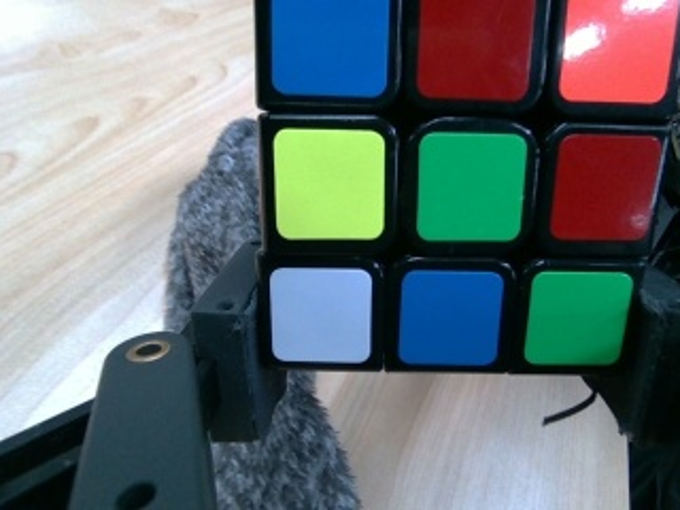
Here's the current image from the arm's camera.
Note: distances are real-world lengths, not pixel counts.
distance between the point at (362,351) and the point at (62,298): 166 millimeters.
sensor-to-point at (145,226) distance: 235 millimeters.
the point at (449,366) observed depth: 79 millimeters.
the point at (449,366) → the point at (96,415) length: 53 millimeters.
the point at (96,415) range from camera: 59 millimeters.
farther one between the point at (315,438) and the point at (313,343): The point at (315,438).
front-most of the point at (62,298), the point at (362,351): The point at (362,351).
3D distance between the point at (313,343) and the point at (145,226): 182 millimeters.
